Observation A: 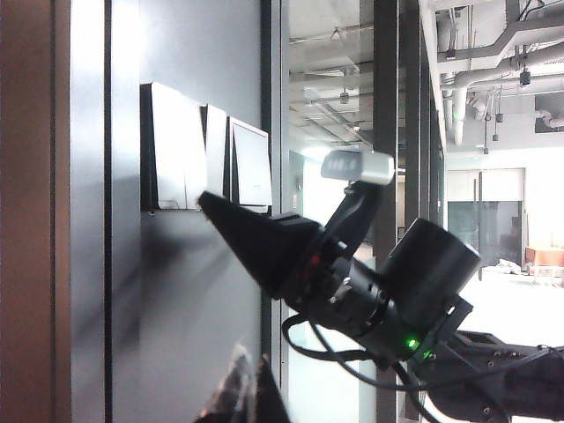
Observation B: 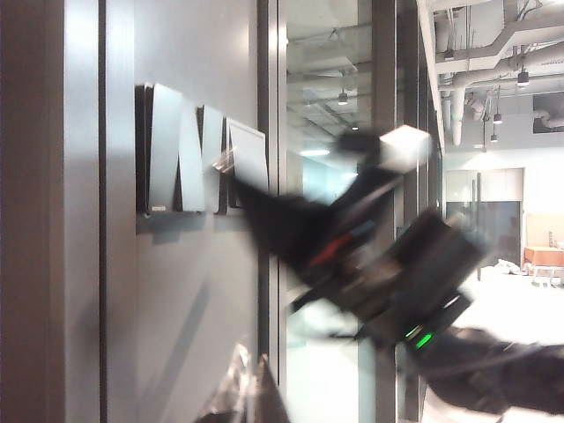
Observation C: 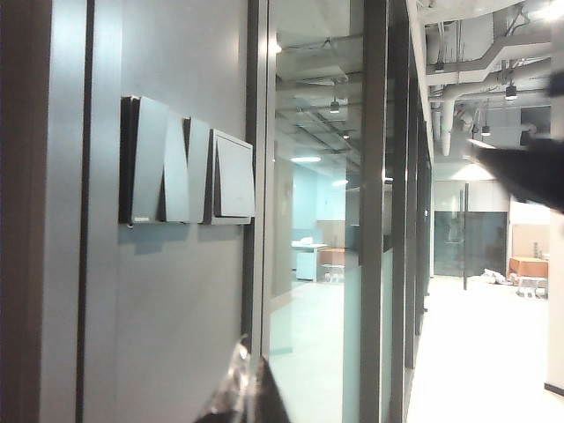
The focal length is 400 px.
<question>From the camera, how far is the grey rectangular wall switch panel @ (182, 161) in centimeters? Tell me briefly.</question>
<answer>30.1 cm or so.</answer>
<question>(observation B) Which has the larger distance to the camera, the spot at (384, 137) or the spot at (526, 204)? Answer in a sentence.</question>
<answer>The spot at (526, 204) is deeper.</answer>
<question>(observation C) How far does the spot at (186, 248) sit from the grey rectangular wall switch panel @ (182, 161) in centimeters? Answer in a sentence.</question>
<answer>It's about 7.6 cm.</answer>
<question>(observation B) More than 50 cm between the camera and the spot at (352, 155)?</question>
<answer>no</answer>
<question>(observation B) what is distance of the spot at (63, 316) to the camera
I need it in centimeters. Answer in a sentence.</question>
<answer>The depth is 20.0 cm.</answer>
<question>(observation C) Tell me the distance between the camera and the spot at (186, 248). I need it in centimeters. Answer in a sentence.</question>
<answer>Its depth is about 33.5 cm.</answer>
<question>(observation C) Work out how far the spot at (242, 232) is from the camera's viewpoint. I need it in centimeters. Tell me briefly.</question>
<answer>43.0 cm or so.</answer>
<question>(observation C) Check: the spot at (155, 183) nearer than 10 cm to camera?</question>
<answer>no</answer>
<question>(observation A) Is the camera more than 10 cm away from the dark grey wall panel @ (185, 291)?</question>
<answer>yes</answer>
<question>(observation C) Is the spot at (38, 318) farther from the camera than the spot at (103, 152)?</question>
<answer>no</answer>
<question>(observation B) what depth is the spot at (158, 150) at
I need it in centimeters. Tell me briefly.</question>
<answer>25.8 cm.</answer>
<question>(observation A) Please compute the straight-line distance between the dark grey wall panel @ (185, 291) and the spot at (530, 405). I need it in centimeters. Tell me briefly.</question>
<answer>27.0 cm or so.</answer>
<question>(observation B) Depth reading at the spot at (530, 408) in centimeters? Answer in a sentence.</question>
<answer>Its depth is about 29.2 cm.</answer>
